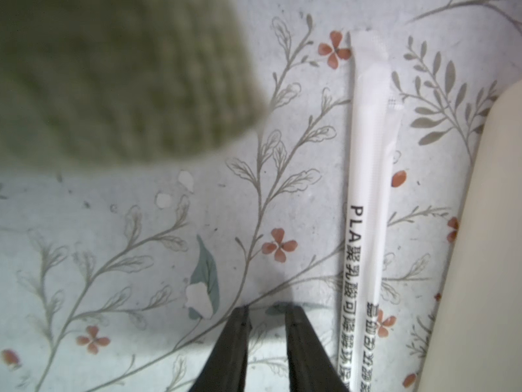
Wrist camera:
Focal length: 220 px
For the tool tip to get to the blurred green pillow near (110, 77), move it five centimetres left, nine centimetres up and two centimetres forward.
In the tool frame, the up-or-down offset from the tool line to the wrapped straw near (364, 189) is five centimetres up.
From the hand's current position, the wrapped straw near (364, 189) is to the right.
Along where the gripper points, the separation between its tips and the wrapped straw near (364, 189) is two centimetres.
